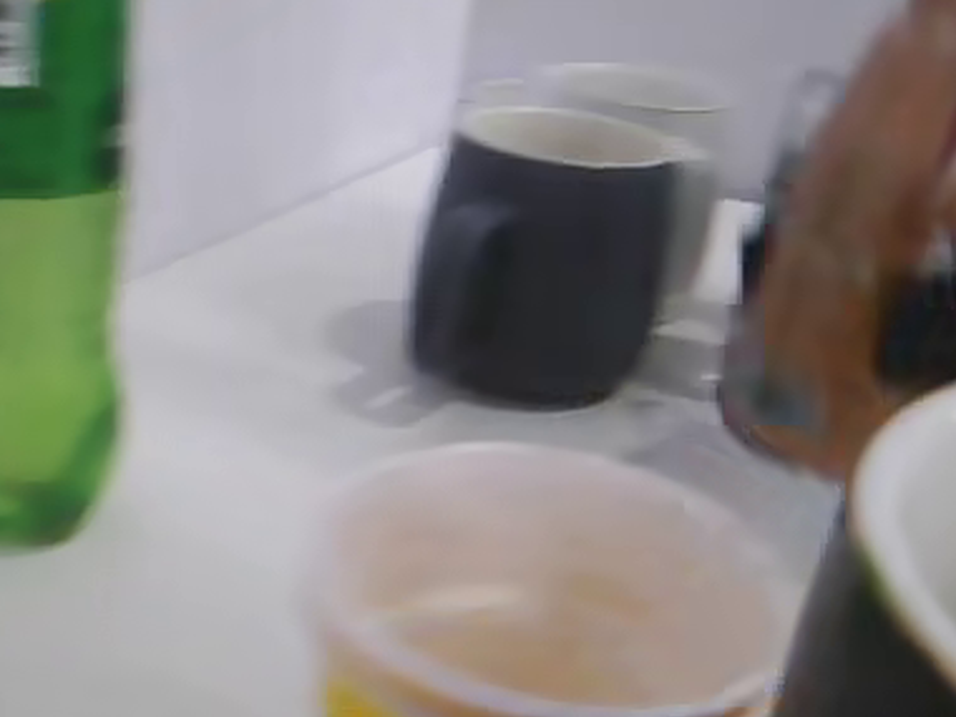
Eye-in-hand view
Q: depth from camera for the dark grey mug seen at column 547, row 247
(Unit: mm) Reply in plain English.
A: The camera is separated from the dark grey mug seen at column 547, row 247 by 398 millimetres.
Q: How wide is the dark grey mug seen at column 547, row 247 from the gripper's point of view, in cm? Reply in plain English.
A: A gripper closing on the dark grey mug seen at column 547, row 247 needs an opening of about 8.9 centimetres.
